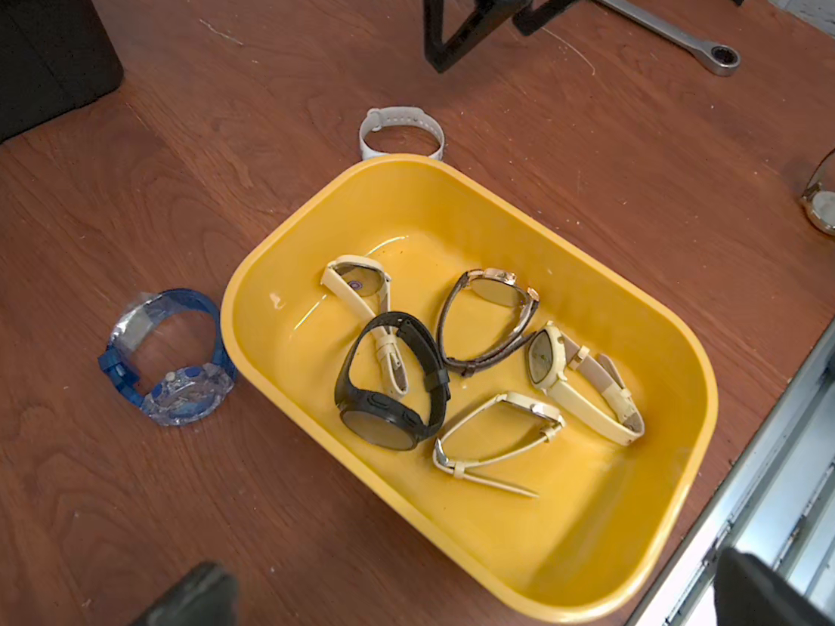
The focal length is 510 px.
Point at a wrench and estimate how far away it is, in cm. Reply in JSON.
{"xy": [715, 56], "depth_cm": 49.5}
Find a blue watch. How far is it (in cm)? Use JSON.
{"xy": [191, 390], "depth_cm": 27.3}
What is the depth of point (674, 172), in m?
0.421
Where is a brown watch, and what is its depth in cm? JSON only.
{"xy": [831, 210], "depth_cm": 40.3}
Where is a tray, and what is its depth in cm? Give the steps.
Position in the image: (559, 553)
Edges: (297, 211), (670, 528)
Size in the image = √((670 − 297)² + (528 − 211)²) = 490 px
Actual size ≈ 24.3 cm
Depth = focal length × actual size ÷ size in the image = 510 × 24.3 ÷ 490 = 25.3 cm
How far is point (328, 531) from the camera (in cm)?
27.0
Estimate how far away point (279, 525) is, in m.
0.270
